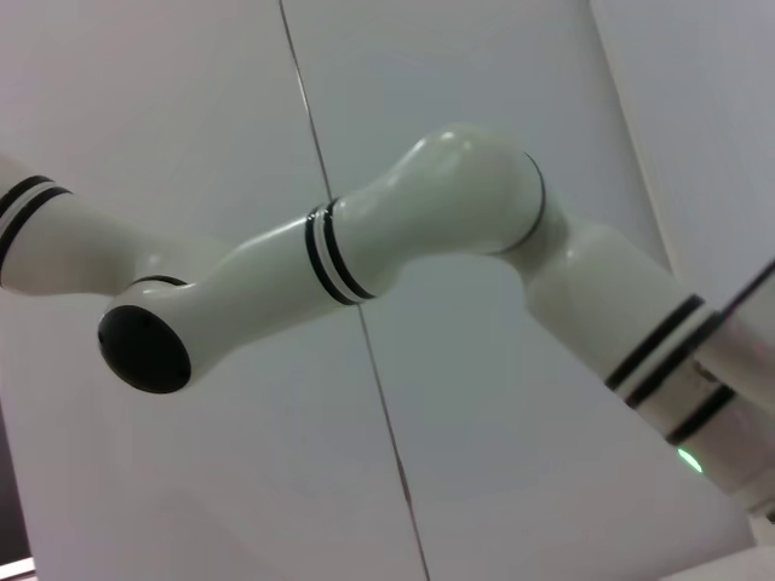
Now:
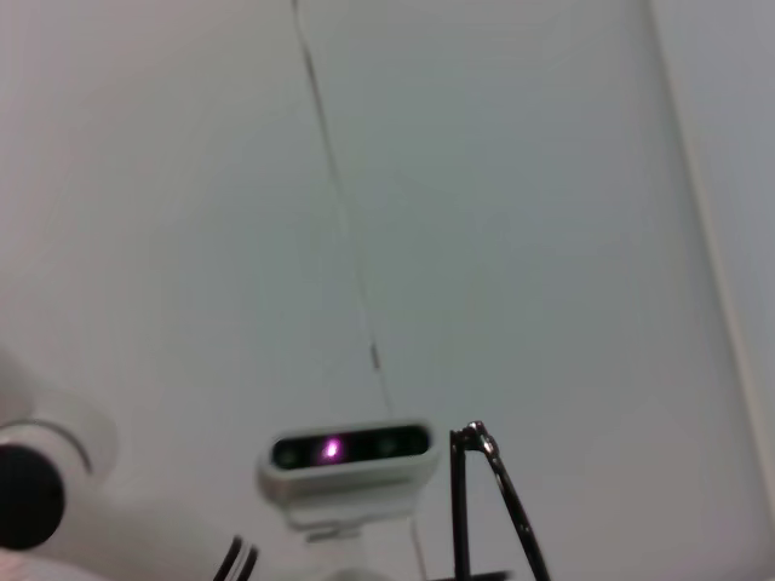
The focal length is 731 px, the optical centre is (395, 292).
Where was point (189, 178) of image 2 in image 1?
[191, 182]
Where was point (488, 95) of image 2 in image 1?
[463, 107]
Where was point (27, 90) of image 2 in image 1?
[36, 102]
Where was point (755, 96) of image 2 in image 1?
[698, 100]
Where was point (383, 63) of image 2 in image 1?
[367, 79]
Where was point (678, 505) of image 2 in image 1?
[652, 477]
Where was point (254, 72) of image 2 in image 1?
[250, 86]
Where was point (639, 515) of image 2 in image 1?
[618, 487]
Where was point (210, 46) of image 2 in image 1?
[208, 63]
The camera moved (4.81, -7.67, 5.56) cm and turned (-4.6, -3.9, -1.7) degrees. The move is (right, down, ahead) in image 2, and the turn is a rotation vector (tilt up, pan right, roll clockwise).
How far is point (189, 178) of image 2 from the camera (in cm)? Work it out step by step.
Match in image 1: (191, 182)
Lens distortion: small
Without the rotation = (191, 182) rotated by (4.6, 3.9, 1.7) degrees = (245, 118)
Parallax in y = 118 - 178 = -60 px
Pixels from centre = 118 - 292 = -174 px
Depth = (focal length × move down - pixels from centre × move ahead) / parallax = (731 × (-7.67) - (-174) × 5.56) / (-60) = (-5606.77 - (-967.44)) / (-60) = -4639.33 / (-60) = 77.3 cm
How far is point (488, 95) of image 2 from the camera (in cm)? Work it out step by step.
Match in image 1: (463, 107)
Lens distortion: small
Without the rotation = (463, 107) rotated by (4.6, 3.9, 1.7) degrees = (522, 44)
Parallax in y = 44 - 95 = -51 px
Pixels from centre = 44 - 292 = -248 px
Depth = (focal length × move down - pixels from centre × move ahead) / parallax = (731 × (-7.67) - (-248) × 5.56) / (-51) = (-5606.77 - (-1378.88)) / (-51) = -4227.89 / (-51) = 82.9 cm
